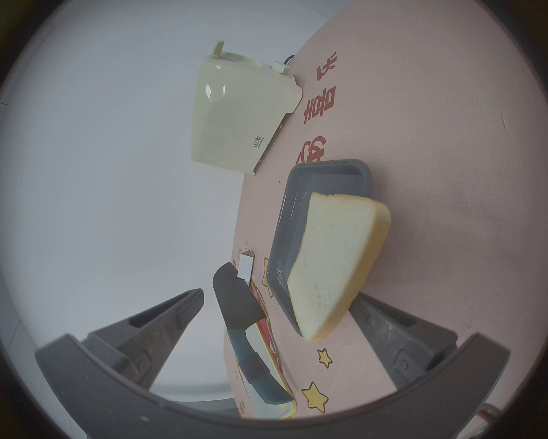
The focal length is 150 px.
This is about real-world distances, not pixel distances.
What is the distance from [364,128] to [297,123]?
128 mm

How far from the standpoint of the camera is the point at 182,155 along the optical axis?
1.252ft

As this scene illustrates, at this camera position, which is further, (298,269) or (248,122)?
(248,122)

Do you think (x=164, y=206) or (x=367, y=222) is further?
(x=164, y=206)

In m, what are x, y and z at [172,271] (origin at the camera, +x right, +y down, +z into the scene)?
(-0.350, 0.181, 0.436)

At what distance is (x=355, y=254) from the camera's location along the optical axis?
0.069 meters

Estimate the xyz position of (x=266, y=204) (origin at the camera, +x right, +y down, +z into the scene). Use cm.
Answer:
(-1.3, -2.6, 26.4)

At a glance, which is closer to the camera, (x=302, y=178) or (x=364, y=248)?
(x=364, y=248)

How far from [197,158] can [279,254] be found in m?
0.268

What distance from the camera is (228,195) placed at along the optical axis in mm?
464

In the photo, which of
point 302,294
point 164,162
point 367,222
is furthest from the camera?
point 164,162

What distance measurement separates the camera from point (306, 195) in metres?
0.152

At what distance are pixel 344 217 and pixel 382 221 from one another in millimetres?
23

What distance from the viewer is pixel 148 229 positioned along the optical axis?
38.3cm

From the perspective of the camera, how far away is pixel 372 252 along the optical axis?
6.5cm

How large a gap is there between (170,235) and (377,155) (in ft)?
1.737

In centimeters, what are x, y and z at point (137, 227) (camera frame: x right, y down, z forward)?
(-43.1, 2.8, 36.6)

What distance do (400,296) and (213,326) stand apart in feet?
2.388

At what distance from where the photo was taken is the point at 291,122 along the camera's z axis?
215 millimetres

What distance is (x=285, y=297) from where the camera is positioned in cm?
16.0

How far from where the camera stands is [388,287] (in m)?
0.071

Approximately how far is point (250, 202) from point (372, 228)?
31.7 centimetres

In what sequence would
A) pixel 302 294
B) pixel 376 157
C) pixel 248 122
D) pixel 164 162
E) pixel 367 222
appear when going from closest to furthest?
1. pixel 367 222
2. pixel 376 157
3. pixel 302 294
4. pixel 248 122
5. pixel 164 162
